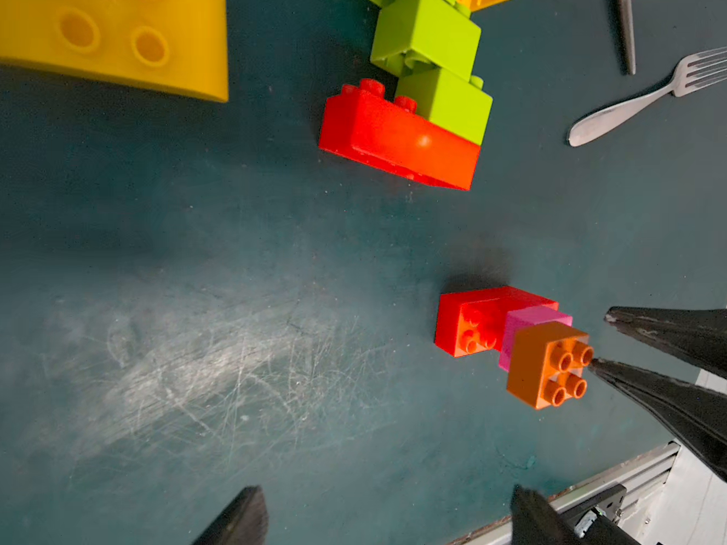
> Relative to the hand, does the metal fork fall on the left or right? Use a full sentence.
For alignment with the metal fork, the direction of travel is right.
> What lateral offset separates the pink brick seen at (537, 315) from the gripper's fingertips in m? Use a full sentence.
The arm's lateral step to align the jaws with the pink brick seen at (537, 315) is 0.081 meters right.
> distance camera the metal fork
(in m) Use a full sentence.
From the lens, the metal fork is about 0.316 meters away.
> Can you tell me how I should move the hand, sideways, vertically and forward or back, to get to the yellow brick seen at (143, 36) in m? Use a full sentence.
To bring the fingertips to the yellow brick seen at (143, 36), the gripper must move 0.070 meters left, 0.104 meters up and 0.062 meters forward.
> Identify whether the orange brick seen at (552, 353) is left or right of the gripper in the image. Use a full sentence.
Relative to my fingers, the orange brick seen at (552, 353) is on my right.
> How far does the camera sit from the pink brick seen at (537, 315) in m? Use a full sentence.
Judging by eye, the pink brick seen at (537, 315) is 0.205 meters from the camera.
